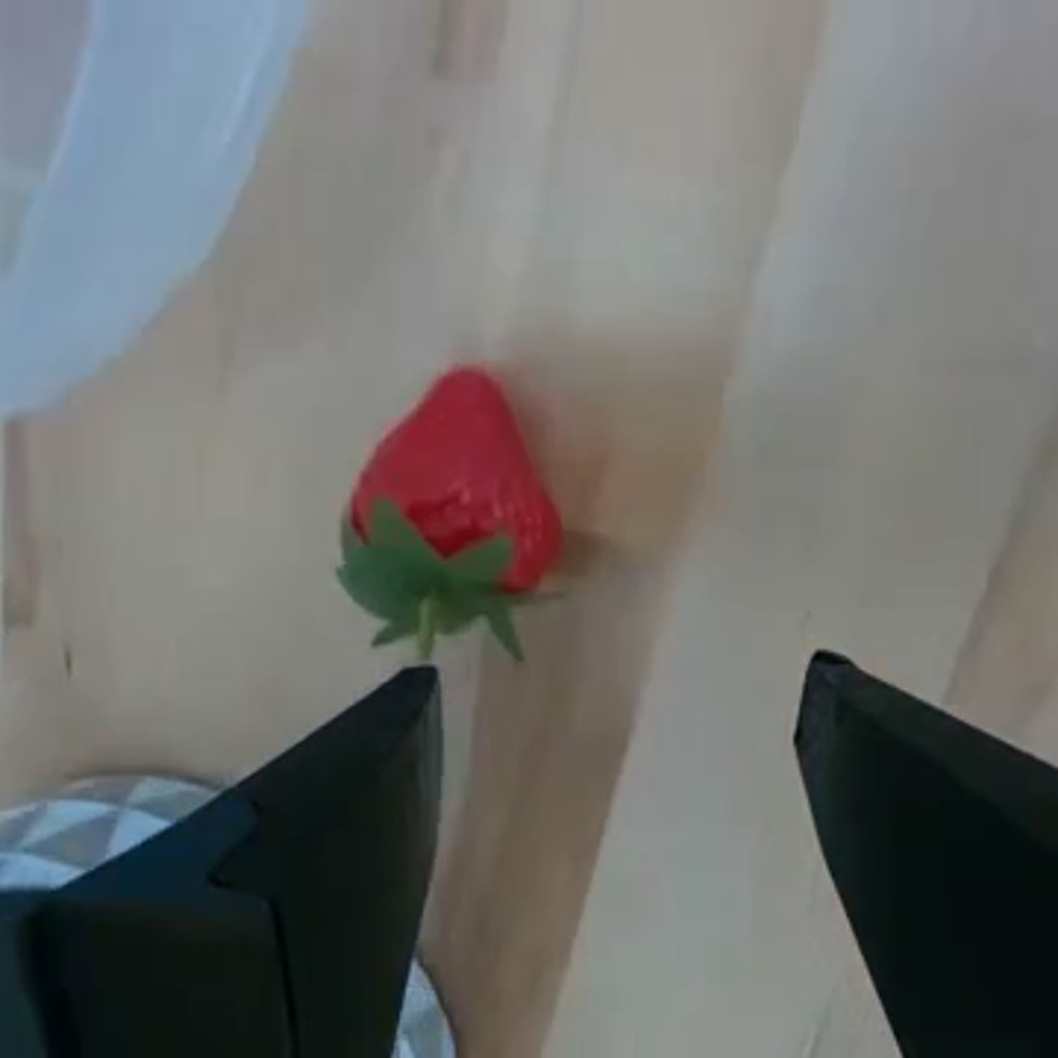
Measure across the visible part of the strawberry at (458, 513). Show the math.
Real span ≈ 3.8 cm
Edge pixels: (414, 636), (502, 393)
Span in the image = √((502 − 414)² + (636 − 393)²) = 258 px
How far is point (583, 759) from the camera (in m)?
0.165
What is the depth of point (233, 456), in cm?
16.8
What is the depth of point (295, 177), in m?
0.150
